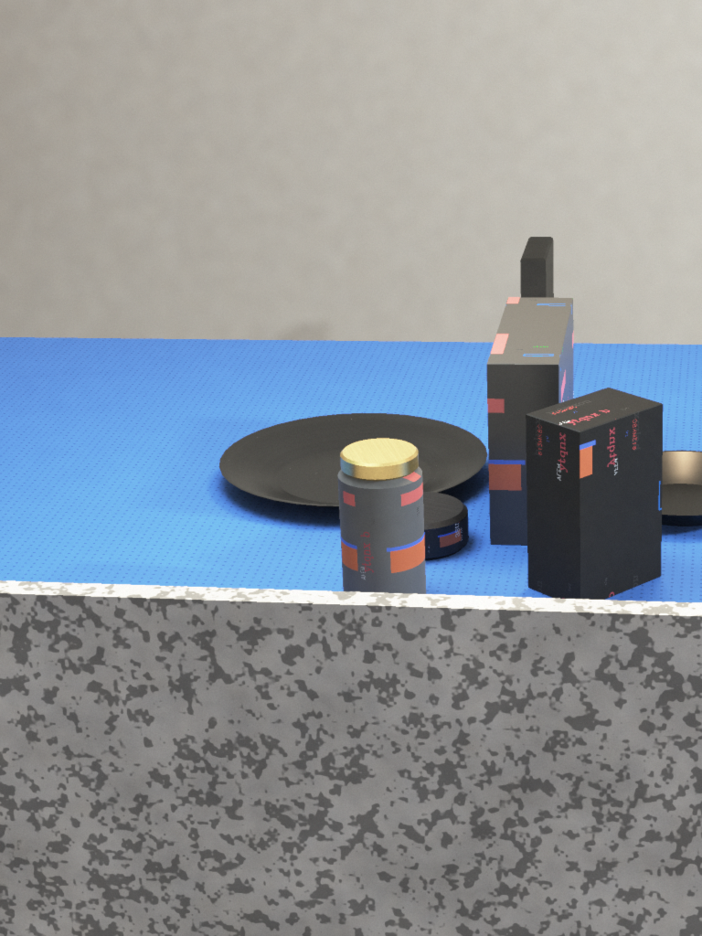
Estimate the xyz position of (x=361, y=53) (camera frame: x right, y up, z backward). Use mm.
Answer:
(22, 883, -4469)

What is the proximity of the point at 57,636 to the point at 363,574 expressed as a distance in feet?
1.298

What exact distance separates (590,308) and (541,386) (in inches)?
106.99

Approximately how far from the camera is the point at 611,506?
1.712 meters

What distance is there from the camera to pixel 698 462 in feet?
6.496

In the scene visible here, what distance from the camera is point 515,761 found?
1346mm

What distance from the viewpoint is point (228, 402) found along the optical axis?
225.9 centimetres

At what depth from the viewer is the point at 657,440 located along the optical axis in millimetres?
1729

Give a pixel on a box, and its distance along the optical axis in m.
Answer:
(517, 390), 1.802 m

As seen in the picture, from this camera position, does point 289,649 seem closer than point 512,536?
Yes

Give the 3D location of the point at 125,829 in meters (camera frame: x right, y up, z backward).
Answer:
(-0.152, -0.244, -1.415)

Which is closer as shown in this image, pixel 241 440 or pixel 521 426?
pixel 521 426

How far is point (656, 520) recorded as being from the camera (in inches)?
69.05

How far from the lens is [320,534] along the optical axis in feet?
6.226

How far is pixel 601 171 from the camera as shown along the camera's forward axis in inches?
171.89

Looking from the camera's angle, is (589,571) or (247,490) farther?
(247,490)

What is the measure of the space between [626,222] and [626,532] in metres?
2.734

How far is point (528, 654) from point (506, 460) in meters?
0.524
